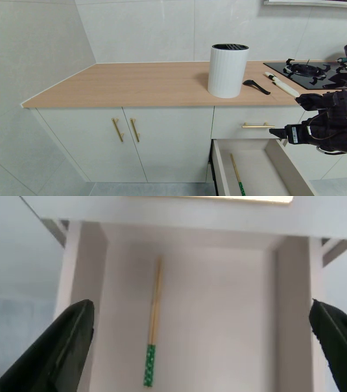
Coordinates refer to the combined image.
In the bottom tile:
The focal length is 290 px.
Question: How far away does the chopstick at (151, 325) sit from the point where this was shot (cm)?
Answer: 52.3 centimeters.

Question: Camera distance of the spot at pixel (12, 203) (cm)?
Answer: 35.6 centimeters.

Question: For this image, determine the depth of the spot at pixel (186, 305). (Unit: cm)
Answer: 53.6 centimeters.

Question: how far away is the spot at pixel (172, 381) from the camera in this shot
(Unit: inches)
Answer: 19.5 inches.

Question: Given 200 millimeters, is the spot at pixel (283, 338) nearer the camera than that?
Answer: No.

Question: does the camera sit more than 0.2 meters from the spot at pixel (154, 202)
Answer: Yes.

